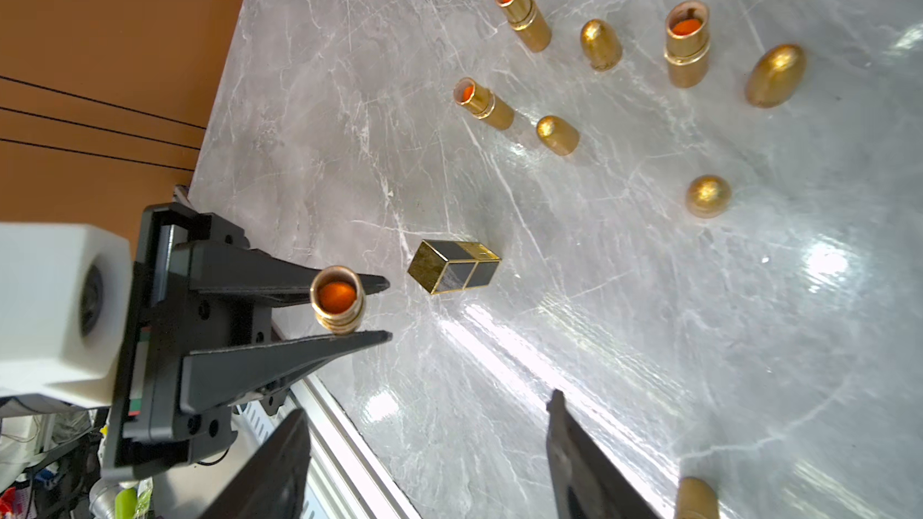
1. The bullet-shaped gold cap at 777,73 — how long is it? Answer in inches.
I'd put the bullet-shaped gold cap at 777,73 at 1.3 inches.
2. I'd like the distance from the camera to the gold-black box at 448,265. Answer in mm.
The depth is 216 millimetres.
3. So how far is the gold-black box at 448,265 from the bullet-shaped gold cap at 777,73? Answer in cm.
Around 17.6 centimetres, point to point.
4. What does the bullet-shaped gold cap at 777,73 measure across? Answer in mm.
The bullet-shaped gold cap at 777,73: about 22 millimetres.
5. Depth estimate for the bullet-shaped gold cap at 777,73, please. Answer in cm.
Estimated at 16.6 centimetres.
